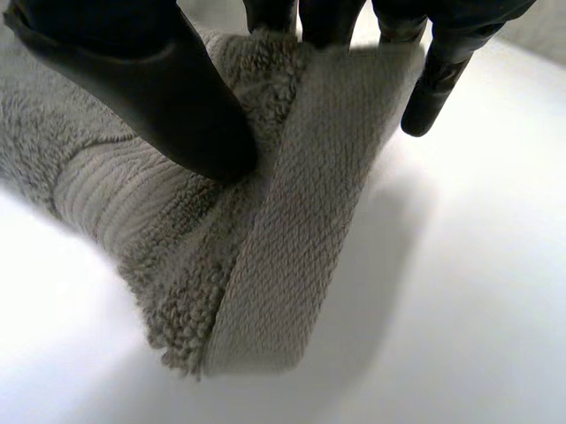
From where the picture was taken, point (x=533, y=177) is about 0.24 m away.
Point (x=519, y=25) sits 0.52 m from the camera.
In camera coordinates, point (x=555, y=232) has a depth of 0.21 m.
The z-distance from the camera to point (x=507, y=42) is 0.54 m.
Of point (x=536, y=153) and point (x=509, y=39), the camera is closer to point (x=536, y=153).
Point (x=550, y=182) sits 0.24 m from the camera.
